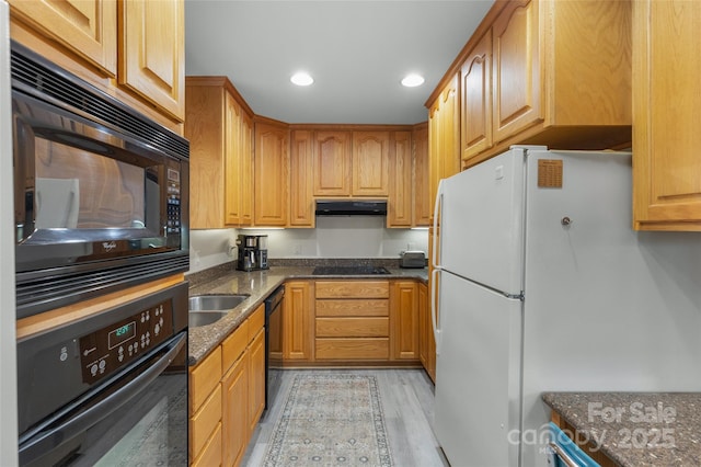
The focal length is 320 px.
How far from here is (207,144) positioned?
230 cm

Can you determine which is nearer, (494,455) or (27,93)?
(27,93)

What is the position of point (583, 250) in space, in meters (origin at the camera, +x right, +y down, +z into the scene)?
(0.82, 0.06, 1.12)

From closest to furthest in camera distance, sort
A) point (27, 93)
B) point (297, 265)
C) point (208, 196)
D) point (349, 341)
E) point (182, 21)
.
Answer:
point (27, 93), point (182, 21), point (208, 196), point (349, 341), point (297, 265)

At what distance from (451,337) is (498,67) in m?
1.37

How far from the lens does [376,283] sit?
10.0ft

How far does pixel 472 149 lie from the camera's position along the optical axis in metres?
1.84

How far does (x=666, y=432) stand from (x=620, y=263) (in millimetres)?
508

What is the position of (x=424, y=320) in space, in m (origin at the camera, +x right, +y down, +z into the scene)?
(0.67, 0.79, 2.91)

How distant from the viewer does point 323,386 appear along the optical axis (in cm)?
271

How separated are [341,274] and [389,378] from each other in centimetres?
104

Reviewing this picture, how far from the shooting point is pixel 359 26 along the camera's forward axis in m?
1.71

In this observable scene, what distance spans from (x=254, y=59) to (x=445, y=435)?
8.27ft

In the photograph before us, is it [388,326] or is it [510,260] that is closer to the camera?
[510,260]

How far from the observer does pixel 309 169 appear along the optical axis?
131 inches

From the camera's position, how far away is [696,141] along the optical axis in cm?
89

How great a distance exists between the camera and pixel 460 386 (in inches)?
61.8

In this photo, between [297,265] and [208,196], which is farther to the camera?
[297,265]

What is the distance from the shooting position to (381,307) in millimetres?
3057

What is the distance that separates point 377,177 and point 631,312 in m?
2.51

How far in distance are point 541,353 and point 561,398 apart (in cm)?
15

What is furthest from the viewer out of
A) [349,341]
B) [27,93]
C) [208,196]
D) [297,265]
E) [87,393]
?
[297,265]

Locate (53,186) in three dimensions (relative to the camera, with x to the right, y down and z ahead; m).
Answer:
(-0.50, -0.08, 0.54)
